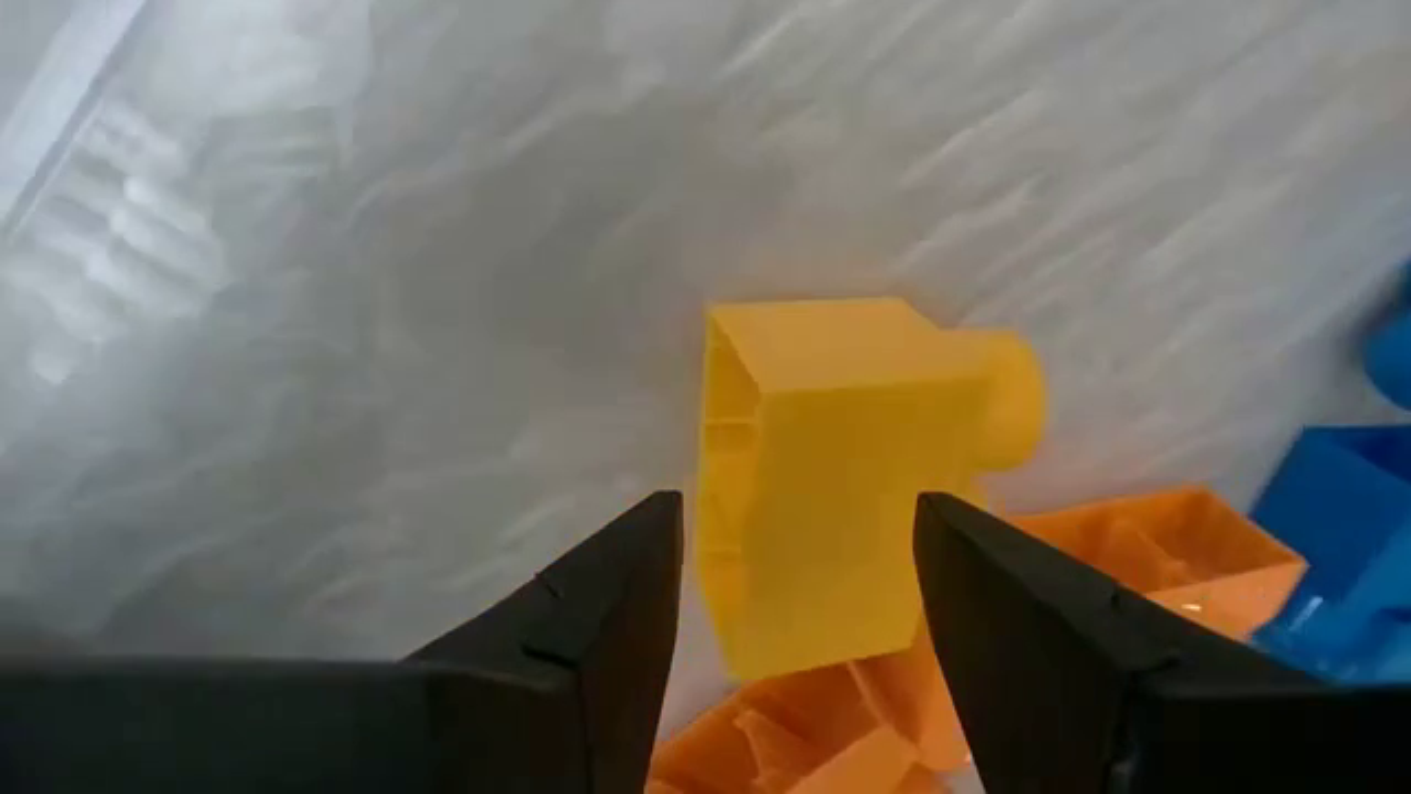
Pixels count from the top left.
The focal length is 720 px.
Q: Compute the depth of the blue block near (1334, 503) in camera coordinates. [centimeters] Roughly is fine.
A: 18
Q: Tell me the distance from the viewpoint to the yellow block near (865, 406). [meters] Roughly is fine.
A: 0.11
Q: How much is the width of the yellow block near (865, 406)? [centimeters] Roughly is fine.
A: 5
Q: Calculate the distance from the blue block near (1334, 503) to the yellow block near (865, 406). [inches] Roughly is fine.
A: 6
